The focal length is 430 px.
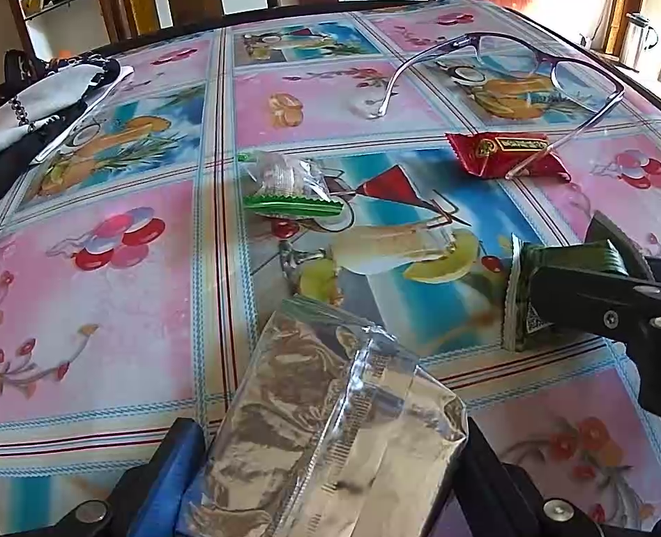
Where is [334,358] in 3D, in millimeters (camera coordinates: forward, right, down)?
(115, 1, 24)

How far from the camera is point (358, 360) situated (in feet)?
0.37

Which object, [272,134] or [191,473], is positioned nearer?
[191,473]

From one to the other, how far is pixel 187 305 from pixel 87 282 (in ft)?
0.18

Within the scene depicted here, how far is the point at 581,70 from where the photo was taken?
0.30m

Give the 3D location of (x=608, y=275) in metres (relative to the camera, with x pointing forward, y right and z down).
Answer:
(0.108, 0.082, 0.000)

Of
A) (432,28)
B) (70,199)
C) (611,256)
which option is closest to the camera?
(611,256)

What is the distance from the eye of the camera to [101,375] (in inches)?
5.38

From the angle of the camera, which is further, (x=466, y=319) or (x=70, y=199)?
(x=70, y=199)

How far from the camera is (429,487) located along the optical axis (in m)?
0.09

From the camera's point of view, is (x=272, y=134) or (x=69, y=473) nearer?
(x=69, y=473)

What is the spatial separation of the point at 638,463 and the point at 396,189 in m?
0.16

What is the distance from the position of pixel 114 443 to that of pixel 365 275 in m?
0.11

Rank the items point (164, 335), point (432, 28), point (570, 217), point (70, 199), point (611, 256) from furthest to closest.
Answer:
point (432, 28) > point (70, 199) > point (570, 217) > point (164, 335) > point (611, 256)

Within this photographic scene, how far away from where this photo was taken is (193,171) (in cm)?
21.9

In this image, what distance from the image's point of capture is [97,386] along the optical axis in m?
0.13

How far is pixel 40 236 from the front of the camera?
7.64 inches

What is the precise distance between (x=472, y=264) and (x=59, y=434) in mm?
171

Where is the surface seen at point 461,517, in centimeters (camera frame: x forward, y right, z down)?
(10.2, 3.8, 6.9)

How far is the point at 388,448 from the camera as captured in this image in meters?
0.10

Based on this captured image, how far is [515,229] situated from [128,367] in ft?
0.56

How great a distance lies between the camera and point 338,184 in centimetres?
20.6

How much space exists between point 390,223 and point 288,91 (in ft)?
0.52
